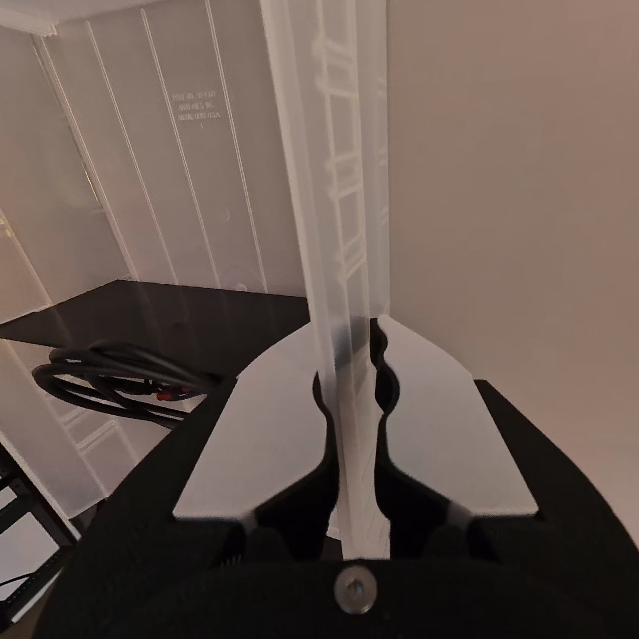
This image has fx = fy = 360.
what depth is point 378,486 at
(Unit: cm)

7.8

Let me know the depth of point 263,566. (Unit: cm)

5.2

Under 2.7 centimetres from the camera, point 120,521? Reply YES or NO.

NO

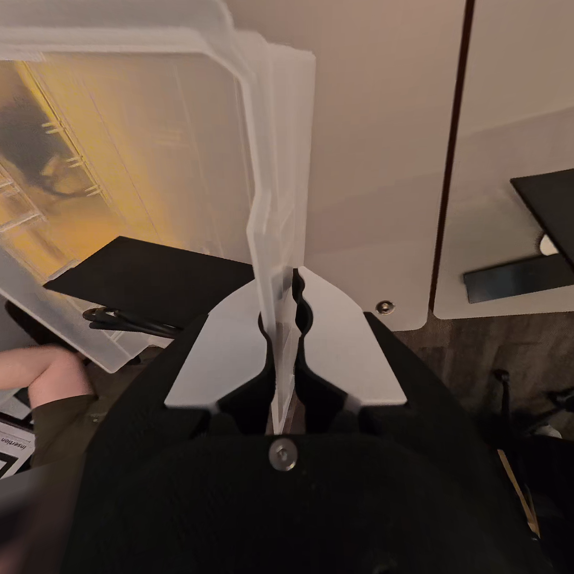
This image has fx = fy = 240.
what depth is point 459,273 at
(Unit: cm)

43.8

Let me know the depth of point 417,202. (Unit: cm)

35.5

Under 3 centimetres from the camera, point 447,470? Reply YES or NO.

NO

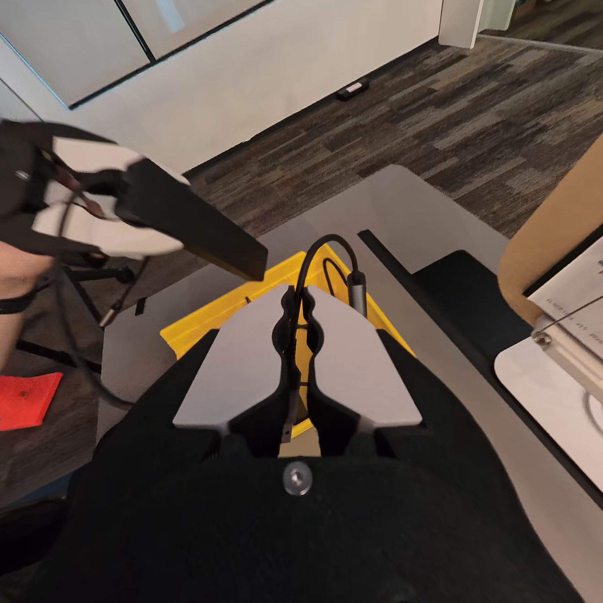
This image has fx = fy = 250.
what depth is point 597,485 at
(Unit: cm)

24.6

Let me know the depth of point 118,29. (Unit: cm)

167.7

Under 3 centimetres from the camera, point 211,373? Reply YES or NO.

NO

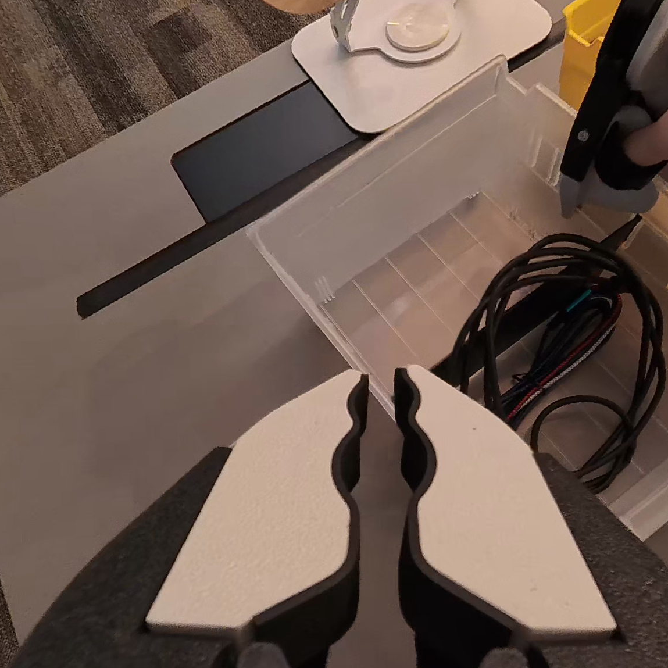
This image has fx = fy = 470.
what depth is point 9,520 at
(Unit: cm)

38.2

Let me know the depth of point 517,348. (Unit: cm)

33.7

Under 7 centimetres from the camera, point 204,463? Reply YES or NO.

NO

